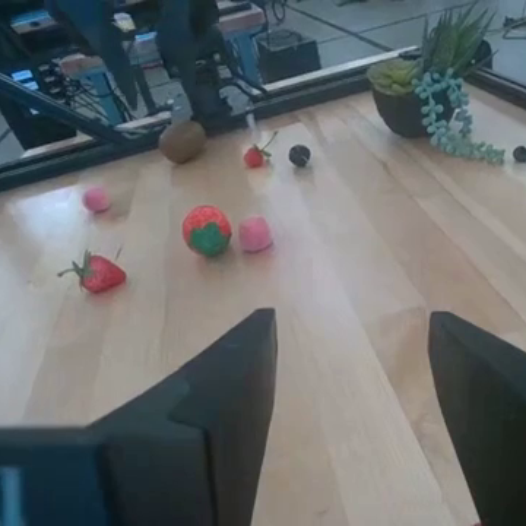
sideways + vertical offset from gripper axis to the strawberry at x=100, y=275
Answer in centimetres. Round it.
left: 19, down: 10

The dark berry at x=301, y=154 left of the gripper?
yep

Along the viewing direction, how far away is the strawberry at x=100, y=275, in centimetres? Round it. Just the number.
40

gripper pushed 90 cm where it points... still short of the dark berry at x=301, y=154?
nope

